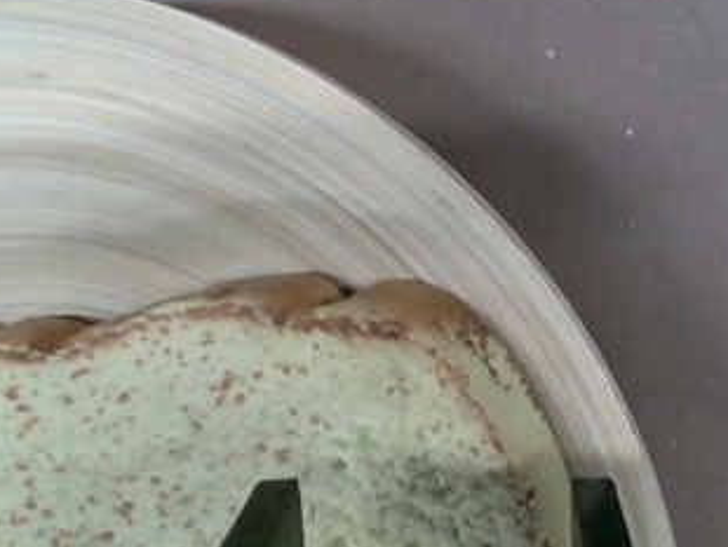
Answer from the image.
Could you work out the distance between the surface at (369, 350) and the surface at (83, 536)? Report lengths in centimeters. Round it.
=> 8 cm
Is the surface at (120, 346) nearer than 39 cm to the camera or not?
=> yes
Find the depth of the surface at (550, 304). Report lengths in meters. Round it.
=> 0.17 m
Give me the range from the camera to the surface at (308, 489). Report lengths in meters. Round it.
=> 0.19 m
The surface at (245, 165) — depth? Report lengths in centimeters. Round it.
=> 19 cm
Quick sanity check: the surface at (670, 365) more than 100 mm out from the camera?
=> yes
